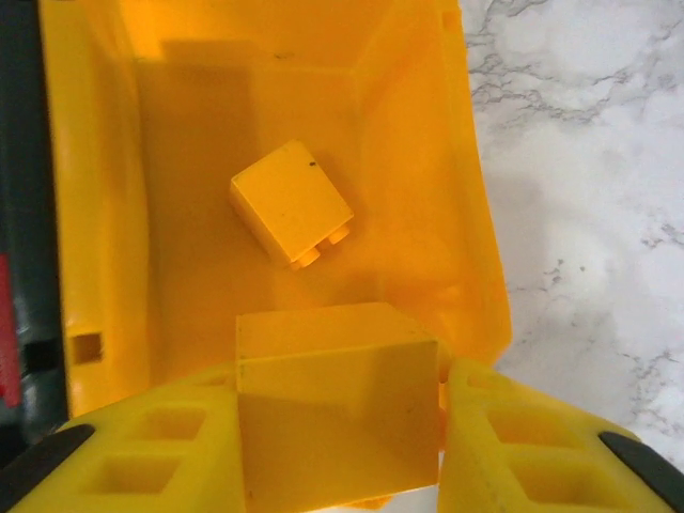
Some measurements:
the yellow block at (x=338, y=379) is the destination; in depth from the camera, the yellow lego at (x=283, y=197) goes closer
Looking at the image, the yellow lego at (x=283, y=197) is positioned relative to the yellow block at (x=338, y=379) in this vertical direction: up.
